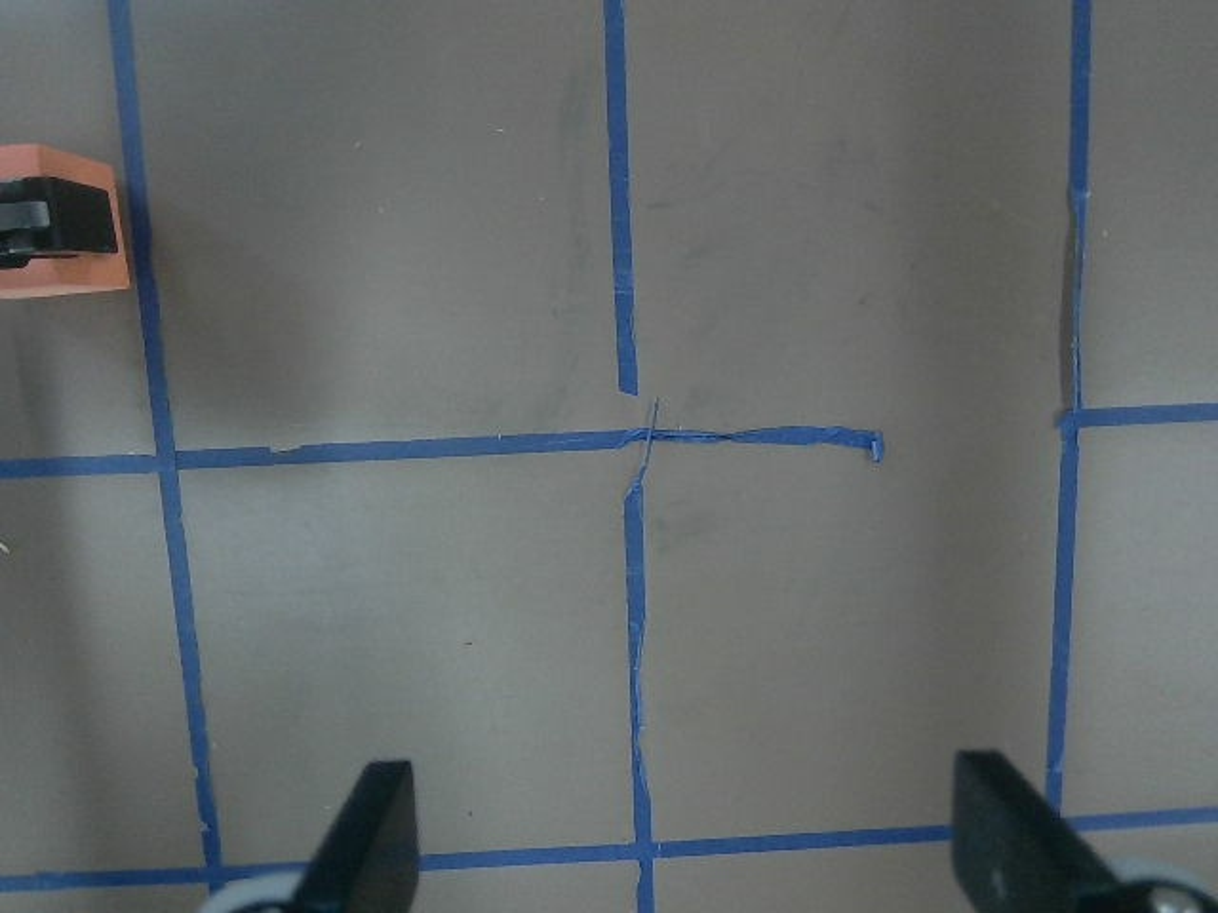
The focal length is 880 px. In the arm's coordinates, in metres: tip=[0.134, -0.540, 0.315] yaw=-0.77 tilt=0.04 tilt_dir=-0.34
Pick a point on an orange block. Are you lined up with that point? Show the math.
Orange block: pixel (90, 271)
Spot straight below the gripper: (618, 515)
Error right in the picture ≈ -0.239 m
Error up in the picture ≈ 0.127 m
Picture right, in the arm's axes = (cos(yaw), sin(yaw)) = (cos(-0.77), sin(-0.77)) = (0.718, -0.696)
Picture up, in the arm's axes = (-sin(yaw), cos(yaw)) = (0.696, 0.718)
Move = error right × picture right + error up × picture up = -0.239 × (0.718, -0.696) + 0.127 × (0.696, 0.718) = (-0.083, 0.258) m
Goal = tip + move = (0.134, -0.540) + (-0.083, 0.258) = (0.051, -0.282) m
Length of the move = √((-0.083)² + 0.258²) = 0.271 m
Lined up (within 0.02 m)? 0.271 ≥ 0.02, so no
